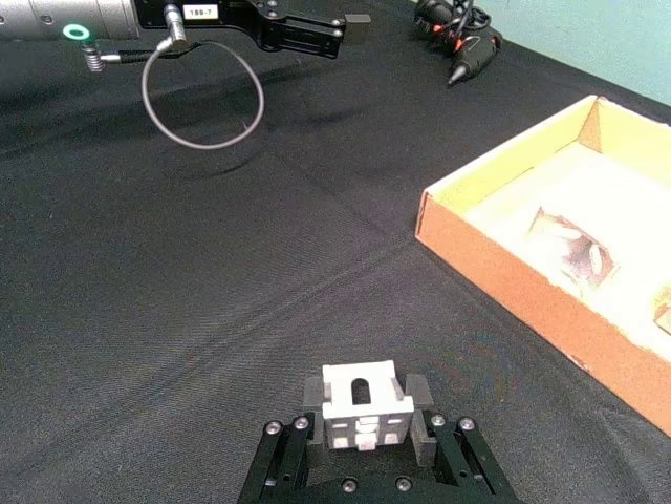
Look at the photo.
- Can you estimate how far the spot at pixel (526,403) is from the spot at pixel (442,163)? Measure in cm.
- roughly 19.6cm
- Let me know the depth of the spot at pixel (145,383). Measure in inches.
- roughly 8.0in
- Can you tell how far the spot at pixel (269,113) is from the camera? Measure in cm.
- roughly 37.4cm
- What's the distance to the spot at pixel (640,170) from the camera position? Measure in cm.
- roughly 32.6cm
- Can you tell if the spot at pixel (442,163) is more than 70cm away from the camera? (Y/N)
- N
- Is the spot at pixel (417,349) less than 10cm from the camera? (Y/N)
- N
